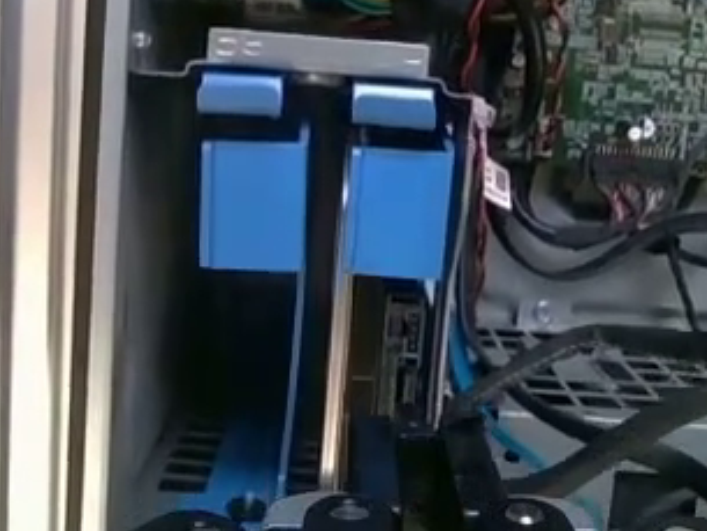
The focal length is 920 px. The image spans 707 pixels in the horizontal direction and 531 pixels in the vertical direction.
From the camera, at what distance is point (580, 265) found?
0.335 m

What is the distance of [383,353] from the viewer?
19.8 centimetres

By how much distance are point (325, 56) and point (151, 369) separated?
10.6 centimetres

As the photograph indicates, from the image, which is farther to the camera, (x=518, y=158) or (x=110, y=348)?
(x=518, y=158)

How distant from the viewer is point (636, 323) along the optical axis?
1.128 ft

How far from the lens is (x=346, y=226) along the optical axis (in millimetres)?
186

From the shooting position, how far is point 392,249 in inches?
7.36

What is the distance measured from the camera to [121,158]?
0.558 feet

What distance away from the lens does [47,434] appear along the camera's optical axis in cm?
36.0

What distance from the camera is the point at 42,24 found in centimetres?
32.9

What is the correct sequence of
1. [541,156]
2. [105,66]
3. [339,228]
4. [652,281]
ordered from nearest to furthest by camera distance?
[105,66] → [339,228] → [541,156] → [652,281]

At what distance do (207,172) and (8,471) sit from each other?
0.756 feet

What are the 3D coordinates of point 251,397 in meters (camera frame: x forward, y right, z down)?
(0.307, -0.034, 0.043)

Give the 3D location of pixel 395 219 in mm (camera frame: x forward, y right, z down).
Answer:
(186, 8, -10)

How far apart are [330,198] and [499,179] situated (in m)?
0.099

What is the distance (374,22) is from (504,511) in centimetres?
17.1

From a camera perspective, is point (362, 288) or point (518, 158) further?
point (518, 158)

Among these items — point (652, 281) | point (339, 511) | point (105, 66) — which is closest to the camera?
point (339, 511)

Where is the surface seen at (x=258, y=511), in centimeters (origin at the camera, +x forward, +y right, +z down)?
(23.2, -2.3, 6.0)

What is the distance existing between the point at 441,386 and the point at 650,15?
6.89 inches

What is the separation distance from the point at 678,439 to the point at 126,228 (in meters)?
0.165

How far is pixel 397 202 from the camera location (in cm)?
18.5

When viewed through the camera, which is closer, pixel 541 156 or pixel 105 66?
pixel 105 66
